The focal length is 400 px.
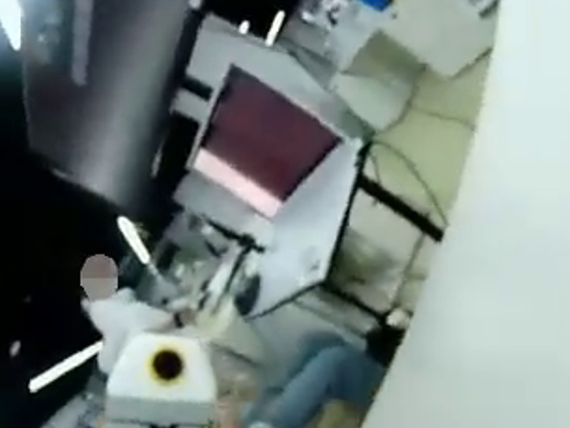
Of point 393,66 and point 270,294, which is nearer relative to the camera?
point 270,294

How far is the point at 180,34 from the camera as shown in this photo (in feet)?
1.655

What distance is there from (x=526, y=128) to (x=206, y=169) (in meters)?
0.626

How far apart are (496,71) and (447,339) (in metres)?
0.467

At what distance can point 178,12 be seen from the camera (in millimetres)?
473

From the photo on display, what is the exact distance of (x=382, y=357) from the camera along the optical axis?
1554 mm

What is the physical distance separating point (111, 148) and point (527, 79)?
0.754m

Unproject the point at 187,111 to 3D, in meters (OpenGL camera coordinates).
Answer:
(-1.185, 1.328, -4.805)

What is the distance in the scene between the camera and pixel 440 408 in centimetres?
32.2

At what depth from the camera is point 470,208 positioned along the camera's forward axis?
47.8 cm

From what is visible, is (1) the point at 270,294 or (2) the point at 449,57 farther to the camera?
(2) the point at 449,57

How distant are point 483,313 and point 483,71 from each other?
261.5 centimetres

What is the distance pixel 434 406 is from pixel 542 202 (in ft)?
0.755

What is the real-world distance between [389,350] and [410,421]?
4.236 ft

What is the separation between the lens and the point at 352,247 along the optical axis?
2.146 meters

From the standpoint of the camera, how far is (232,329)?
166.1 cm

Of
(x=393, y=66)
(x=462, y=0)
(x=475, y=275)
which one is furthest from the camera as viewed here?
(x=393, y=66)

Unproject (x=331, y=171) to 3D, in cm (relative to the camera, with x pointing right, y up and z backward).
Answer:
(7.7, 7.1, -64.5)

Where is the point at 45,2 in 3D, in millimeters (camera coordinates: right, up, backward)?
(-372, 374, -504)

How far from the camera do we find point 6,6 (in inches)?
54.97

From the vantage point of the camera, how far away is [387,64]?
3421 mm

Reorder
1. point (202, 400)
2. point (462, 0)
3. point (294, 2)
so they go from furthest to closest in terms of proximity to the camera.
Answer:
point (294, 2)
point (462, 0)
point (202, 400)

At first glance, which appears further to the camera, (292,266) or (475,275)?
(292,266)
